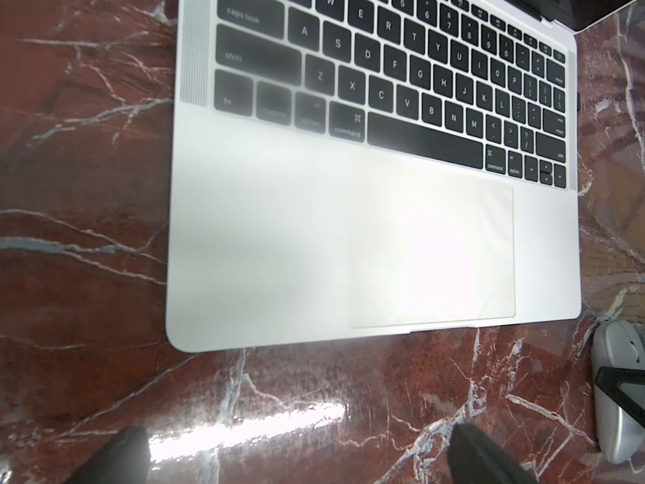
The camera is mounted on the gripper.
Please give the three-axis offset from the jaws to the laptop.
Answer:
4.1cm right, 3.0cm up and 10.8cm forward
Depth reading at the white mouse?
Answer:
28.8cm
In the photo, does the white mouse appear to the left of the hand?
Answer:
nope
